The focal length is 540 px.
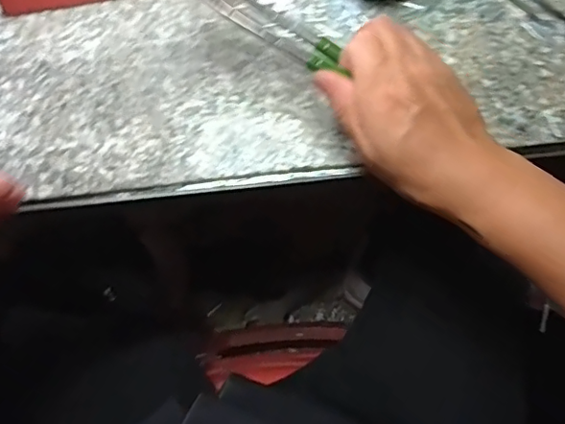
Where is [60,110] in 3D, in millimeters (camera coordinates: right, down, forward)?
(-156, -74, 387)

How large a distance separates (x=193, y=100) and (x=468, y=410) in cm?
34.5

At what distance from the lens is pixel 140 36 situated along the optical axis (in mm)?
396

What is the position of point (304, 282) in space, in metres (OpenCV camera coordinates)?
(0.047, 0.127, 1.070)

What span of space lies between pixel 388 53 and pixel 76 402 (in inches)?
15.15

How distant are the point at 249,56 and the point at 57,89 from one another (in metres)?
0.14

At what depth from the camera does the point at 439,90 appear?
0.29 metres

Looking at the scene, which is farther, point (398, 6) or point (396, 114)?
point (398, 6)

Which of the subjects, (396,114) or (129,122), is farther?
(129,122)

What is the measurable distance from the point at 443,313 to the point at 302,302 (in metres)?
0.59

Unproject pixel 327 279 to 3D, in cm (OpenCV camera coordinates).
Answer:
(9.1, 12.2, 106.8)

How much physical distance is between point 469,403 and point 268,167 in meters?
0.28

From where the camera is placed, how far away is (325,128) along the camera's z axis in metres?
0.37

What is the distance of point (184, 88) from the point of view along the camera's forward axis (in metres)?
0.38

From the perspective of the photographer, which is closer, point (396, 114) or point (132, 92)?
point (396, 114)

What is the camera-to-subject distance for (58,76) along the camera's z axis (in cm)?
39.3

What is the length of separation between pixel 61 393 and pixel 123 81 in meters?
0.26

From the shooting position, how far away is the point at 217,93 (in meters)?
0.38

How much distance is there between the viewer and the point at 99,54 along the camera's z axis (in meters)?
0.39

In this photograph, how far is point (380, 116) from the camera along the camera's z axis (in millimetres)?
294

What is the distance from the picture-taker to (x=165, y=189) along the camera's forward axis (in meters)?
0.37
